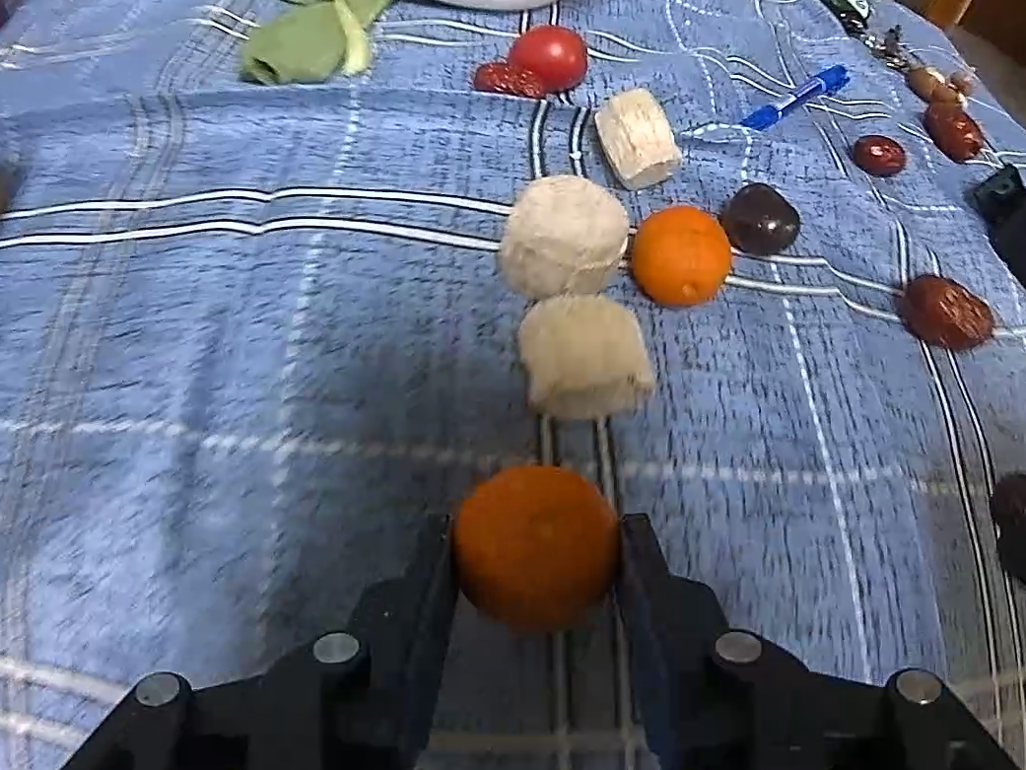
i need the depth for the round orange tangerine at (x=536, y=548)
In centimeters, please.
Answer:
10.4
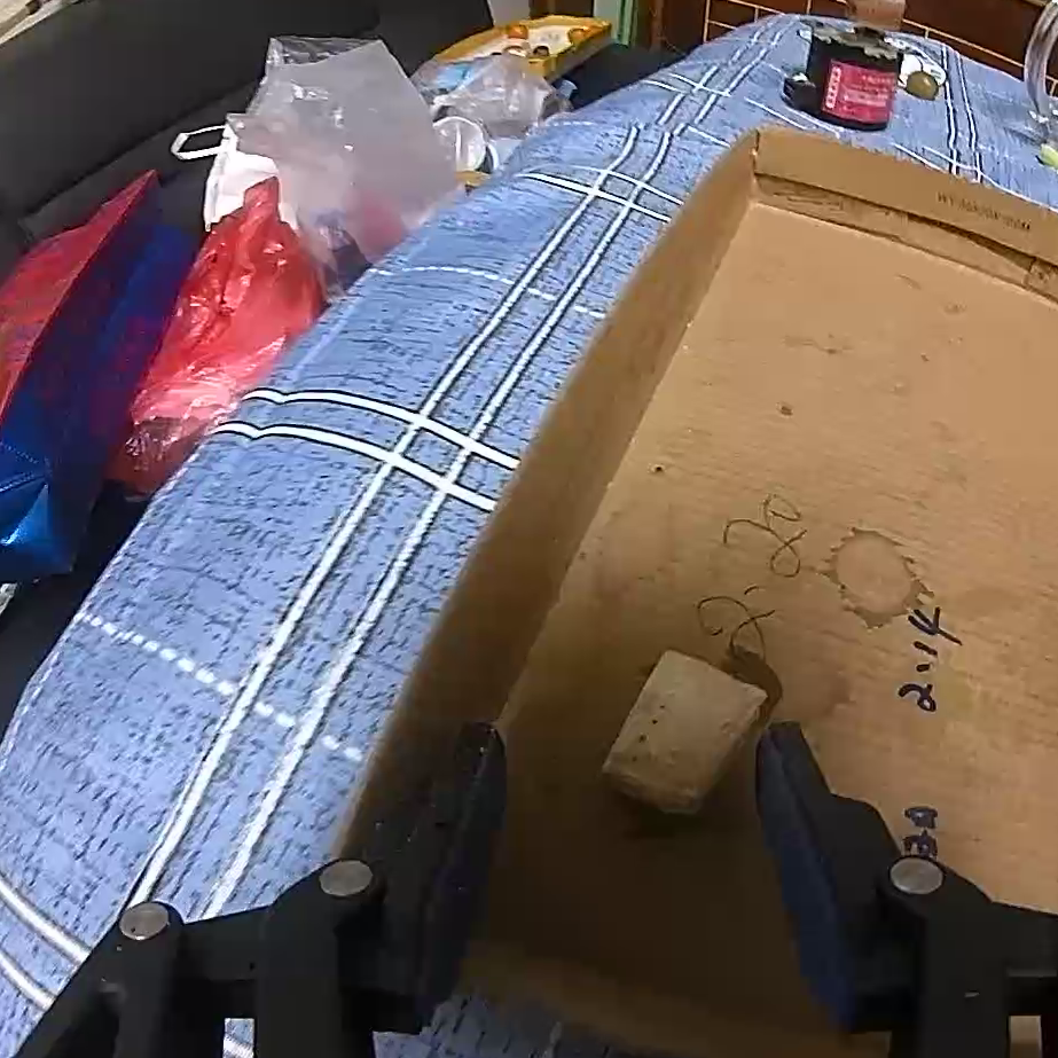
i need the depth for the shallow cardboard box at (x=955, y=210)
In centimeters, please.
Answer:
24.6
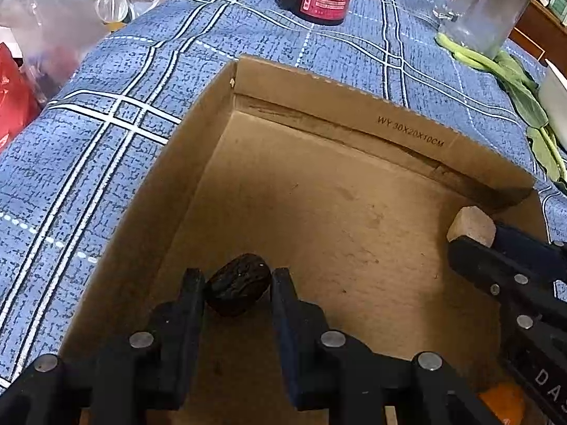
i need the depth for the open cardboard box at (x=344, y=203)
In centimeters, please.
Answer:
15.7
